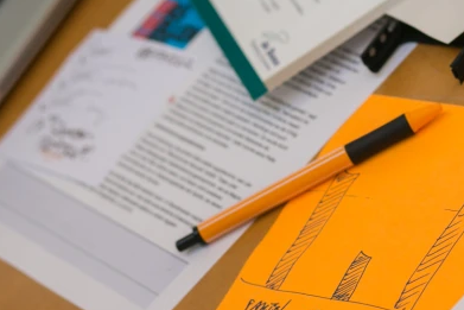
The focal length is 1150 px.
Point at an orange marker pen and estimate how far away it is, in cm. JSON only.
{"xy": [312, 176], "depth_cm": 66.4}
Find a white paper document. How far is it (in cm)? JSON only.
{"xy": [159, 188], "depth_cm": 72.5}
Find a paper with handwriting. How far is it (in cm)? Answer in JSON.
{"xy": [388, 238], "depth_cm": 62.7}
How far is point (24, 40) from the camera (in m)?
0.82
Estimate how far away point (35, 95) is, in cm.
82.2
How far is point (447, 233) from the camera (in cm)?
61.1
